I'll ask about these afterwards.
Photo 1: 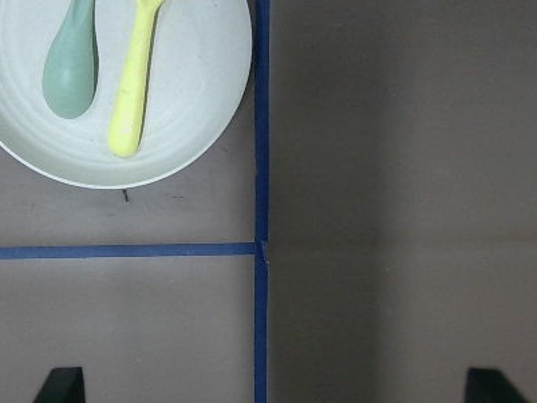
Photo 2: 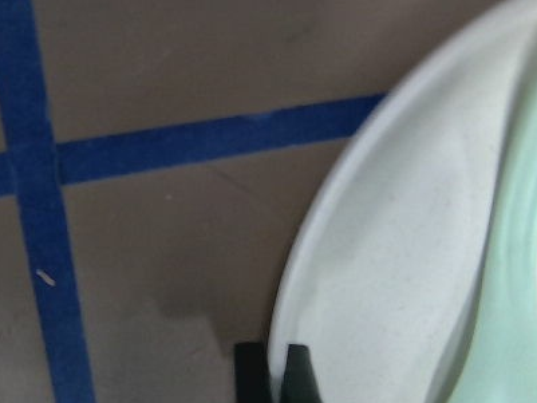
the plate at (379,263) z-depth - 193 mm
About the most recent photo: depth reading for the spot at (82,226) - 155 mm
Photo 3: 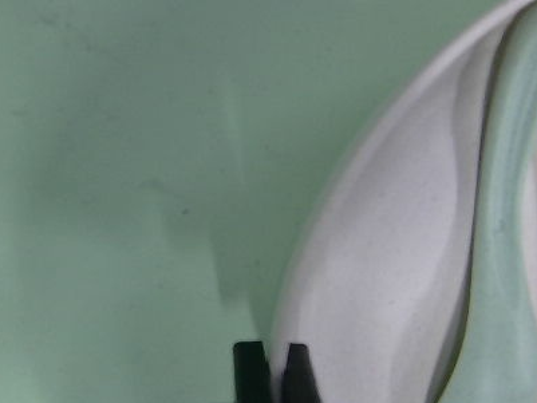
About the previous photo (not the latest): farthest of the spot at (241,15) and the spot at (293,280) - The spot at (293,280)
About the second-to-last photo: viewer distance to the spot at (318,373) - 195 mm
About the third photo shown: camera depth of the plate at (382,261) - 192 mm
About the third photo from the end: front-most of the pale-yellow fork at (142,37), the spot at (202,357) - The pale-yellow fork at (142,37)
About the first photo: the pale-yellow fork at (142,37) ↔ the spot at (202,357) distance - 260 mm
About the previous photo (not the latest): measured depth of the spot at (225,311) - 181 mm
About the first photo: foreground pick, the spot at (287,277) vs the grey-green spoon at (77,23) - The grey-green spoon at (77,23)
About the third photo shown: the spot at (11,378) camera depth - 157 mm
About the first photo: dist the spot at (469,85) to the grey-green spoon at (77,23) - 281 mm
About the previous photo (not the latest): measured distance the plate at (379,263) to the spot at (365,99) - 51 mm
